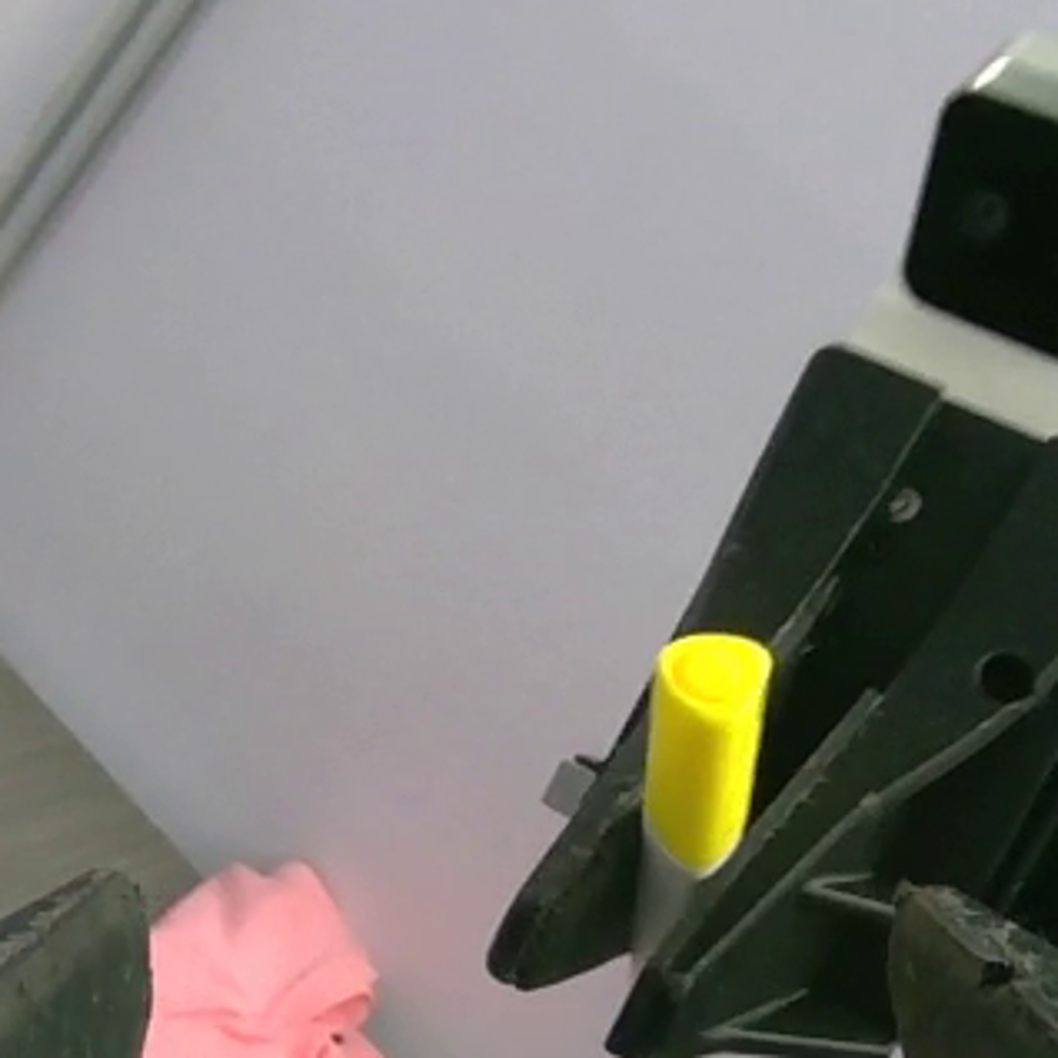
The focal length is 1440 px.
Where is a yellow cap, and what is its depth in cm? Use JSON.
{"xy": [710, 670], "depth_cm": 15.6}
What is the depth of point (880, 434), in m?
0.227
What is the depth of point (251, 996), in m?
0.731
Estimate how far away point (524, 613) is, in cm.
80.1
